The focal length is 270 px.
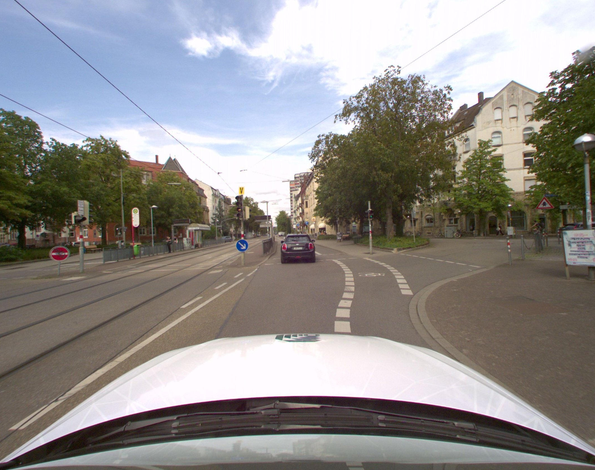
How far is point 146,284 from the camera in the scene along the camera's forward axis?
908 cm

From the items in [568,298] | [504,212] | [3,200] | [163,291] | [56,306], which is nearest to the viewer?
[568,298]

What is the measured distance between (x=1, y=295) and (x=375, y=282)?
11108mm

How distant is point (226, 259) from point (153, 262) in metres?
4.86

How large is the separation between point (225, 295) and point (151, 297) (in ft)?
6.78

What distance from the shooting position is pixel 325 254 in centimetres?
1942

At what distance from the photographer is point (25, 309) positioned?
6336 mm

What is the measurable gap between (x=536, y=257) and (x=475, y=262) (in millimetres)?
2409

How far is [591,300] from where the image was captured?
5.07 meters

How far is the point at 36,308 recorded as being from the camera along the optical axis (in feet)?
20.4

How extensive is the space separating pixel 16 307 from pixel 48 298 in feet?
2.76

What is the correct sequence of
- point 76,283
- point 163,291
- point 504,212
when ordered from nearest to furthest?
point 163,291 → point 76,283 → point 504,212

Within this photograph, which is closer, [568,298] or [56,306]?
[568,298]

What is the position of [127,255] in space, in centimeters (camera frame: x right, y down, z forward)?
(-1169, 138, 1851)

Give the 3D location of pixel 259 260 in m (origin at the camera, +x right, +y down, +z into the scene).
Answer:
(-2.17, 1.40, 15.29)

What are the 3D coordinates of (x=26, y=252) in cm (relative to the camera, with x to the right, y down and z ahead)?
(-2527, 159, 2498)

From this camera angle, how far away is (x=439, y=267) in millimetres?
10453

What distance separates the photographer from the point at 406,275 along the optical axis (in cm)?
892

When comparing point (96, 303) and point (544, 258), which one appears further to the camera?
point (544, 258)

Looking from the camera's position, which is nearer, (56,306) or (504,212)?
(56,306)

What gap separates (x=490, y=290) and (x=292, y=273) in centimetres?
592

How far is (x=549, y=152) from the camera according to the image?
1087cm

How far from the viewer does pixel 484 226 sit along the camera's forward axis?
33779mm
